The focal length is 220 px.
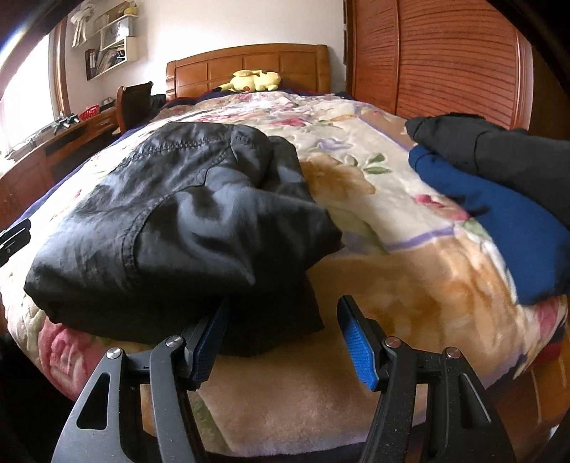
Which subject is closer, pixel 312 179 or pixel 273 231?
pixel 273 231

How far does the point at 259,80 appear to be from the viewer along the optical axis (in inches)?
51.25

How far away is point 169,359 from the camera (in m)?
0.06

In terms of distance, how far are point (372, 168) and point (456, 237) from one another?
235mm

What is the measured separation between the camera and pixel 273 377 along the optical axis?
0.397ft

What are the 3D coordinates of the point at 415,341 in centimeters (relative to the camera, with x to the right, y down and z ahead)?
(9.3, 6.9, 12.4)

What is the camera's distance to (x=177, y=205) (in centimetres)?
10.6

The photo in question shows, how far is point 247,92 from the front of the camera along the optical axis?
1330 millimetres

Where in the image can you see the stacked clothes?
[499,185]

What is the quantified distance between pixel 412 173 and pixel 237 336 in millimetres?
408

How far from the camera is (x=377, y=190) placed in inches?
12.48

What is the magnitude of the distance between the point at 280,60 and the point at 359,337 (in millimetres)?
2005

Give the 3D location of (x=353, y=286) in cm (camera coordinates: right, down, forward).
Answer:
(5.7, 3.6, 17.2)

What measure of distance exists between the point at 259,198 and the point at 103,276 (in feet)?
0.31

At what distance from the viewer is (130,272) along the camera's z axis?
8.6 centimetres

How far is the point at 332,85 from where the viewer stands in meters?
1.56

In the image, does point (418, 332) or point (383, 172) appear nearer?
point (418, 332)

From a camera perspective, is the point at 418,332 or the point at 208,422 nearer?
the point at 208,422
